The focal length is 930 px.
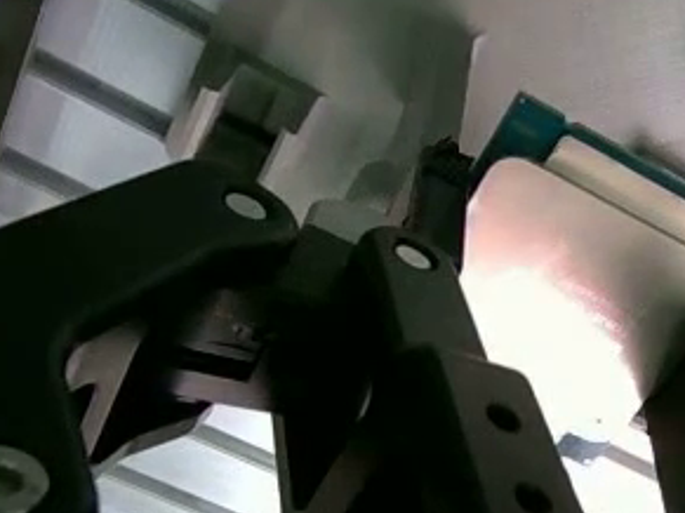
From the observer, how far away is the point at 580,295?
5.65 inches

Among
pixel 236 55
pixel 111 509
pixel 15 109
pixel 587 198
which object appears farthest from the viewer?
pixel 111 509

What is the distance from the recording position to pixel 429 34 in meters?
0.30

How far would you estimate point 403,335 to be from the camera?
0.10 m

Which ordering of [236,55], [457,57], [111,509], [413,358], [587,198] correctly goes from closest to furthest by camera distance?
[413,358] < [587,198] < [457,57] < [236,55] < [111,509]

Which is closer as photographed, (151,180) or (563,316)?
(151,180)

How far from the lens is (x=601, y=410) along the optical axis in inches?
5.86

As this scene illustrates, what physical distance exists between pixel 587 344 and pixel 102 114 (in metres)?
0.23

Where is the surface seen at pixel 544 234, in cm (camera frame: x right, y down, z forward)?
(3.2, -0.4, 14.3)

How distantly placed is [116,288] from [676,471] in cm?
8.8

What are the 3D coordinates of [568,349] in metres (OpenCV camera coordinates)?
(0.036, 0.015, 0.145)

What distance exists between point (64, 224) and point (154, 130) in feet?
0.81

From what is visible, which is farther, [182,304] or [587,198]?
[587,198]

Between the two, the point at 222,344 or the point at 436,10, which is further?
the point at 436,10

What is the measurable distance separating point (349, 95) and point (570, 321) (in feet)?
0.61

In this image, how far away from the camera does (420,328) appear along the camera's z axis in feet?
0.32

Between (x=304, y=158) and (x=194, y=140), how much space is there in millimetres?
49

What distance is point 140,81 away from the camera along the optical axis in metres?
0.33

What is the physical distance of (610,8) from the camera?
0.946 feet

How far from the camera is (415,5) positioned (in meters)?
0.30

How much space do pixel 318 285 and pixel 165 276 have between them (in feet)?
0.07

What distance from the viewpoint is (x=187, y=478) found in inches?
16.22

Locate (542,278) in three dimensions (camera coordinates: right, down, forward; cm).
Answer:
(3.1, 0.3, 14.3)
